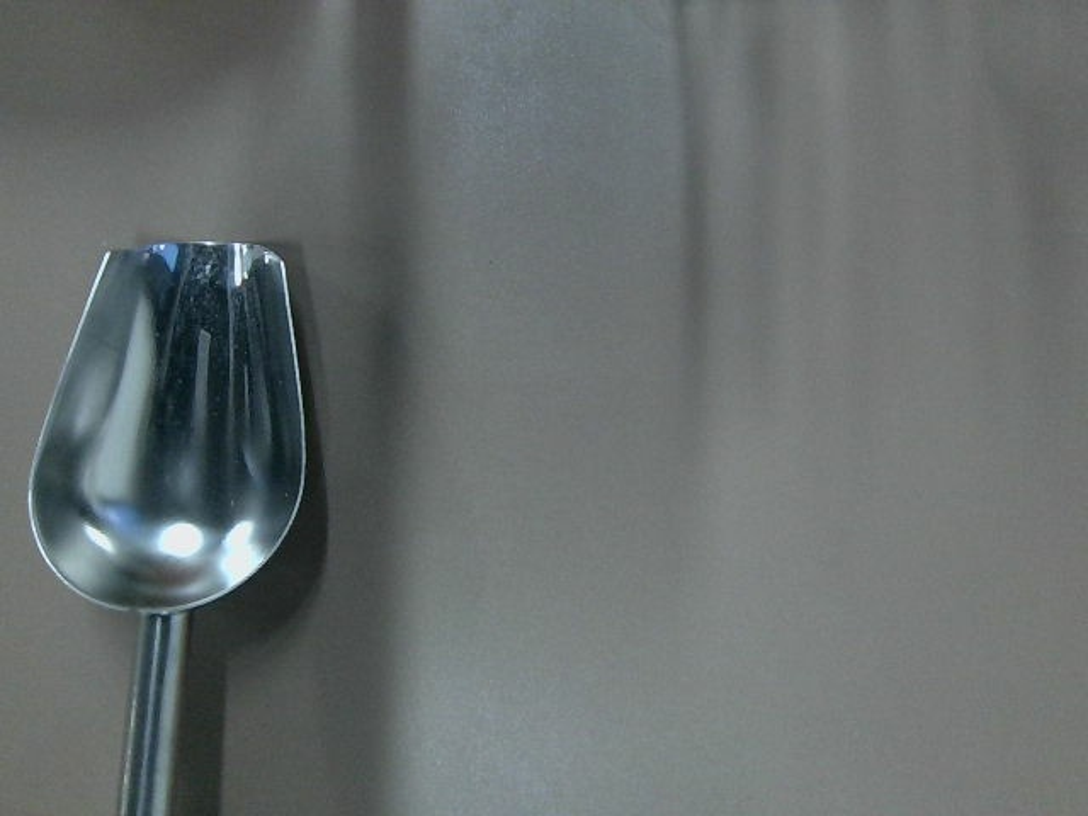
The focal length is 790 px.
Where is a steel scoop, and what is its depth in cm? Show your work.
Location: (172, 442)
Endpoints: (33, 529), (293, 529)
Size in the image = 293 - 33 = 260 px
Physical size ≈ 9.0 cm
Distance = focal length · physical size / size in the image = 790 · 9.0 / 260 = 27.3 cm
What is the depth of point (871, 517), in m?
0.33
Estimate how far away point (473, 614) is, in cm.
32.4
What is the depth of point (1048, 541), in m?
0.34
